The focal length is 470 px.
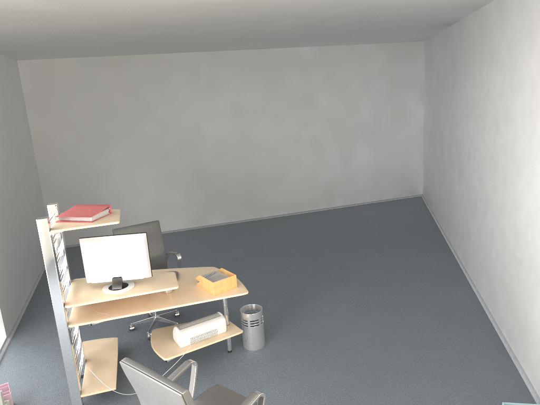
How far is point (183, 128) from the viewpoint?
311 inches

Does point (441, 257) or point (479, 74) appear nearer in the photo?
point (479, 74)

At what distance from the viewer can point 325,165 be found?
8.79m

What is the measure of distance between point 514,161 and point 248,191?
520 centimetres

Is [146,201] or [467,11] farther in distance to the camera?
[146,201]

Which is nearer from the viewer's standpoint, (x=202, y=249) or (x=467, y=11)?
(x=467, y=11)

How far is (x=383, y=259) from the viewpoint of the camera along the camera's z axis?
20.6 ft

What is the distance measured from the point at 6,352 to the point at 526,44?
17.6ft

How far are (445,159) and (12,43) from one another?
5.77 m

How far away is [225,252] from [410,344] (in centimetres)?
338

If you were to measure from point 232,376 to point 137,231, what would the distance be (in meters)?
1.84

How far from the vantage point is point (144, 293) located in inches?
141

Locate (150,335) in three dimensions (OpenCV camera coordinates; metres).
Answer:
(-1.19, 1.31, 4.62)

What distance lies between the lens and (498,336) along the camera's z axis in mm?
4282

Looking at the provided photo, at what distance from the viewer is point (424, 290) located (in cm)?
530

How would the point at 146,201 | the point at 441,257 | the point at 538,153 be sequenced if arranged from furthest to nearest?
1. the point at 146,201
2. the point at 441,257
3. the point at 538,153

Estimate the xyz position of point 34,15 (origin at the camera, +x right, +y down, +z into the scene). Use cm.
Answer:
(-175, -140, 348)

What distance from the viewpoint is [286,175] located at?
861 centimetres

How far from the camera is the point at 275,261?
6.49 meters

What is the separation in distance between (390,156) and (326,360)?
19.2ft

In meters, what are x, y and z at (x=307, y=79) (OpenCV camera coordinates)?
(0.67, -2.19, 8.33)

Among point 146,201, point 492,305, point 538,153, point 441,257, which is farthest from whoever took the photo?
point 146,201

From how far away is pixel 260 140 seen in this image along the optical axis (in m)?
8.32
